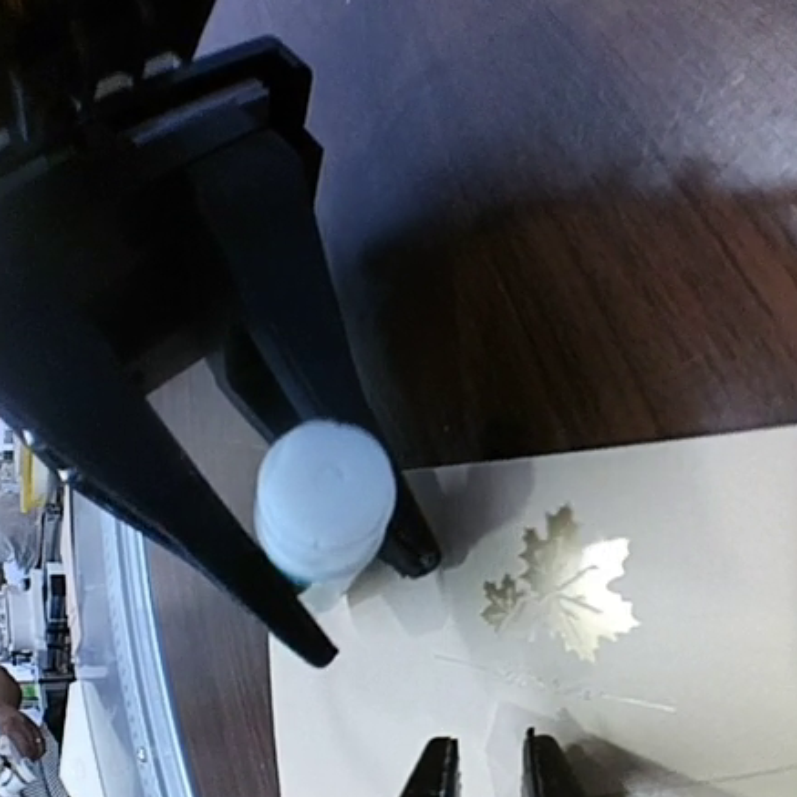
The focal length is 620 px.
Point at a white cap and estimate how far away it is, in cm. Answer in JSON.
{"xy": [323, 506], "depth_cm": 7.3}
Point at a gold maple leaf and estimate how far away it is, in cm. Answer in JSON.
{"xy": [568, 579], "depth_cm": 9.5}
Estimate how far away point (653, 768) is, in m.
0.080
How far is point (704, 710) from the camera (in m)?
0.075
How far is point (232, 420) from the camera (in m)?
0.208
